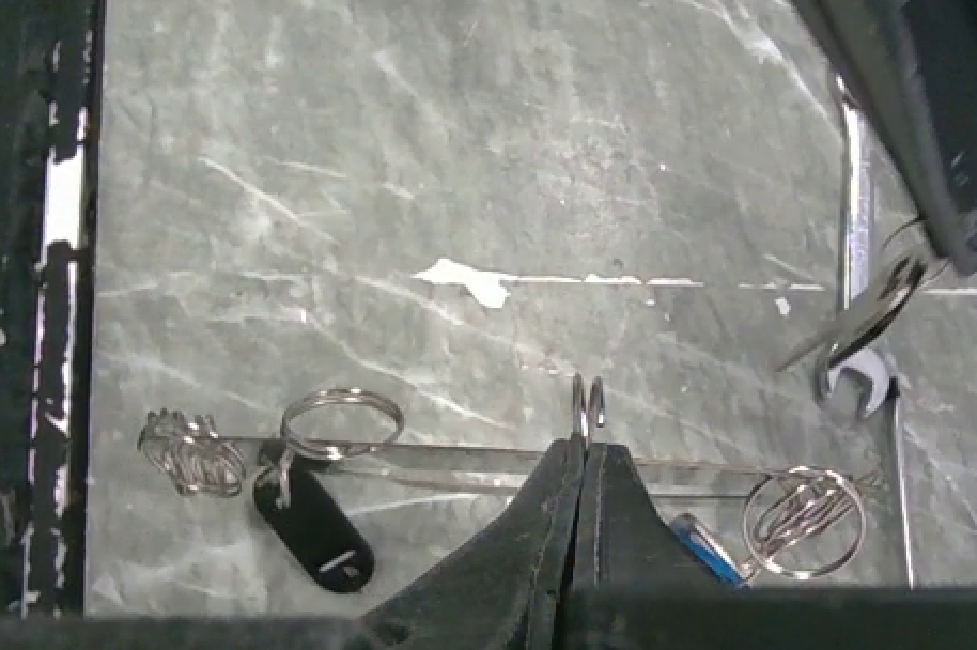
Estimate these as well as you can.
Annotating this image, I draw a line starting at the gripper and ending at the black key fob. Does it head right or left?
left

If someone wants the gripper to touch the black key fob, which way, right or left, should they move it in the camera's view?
left

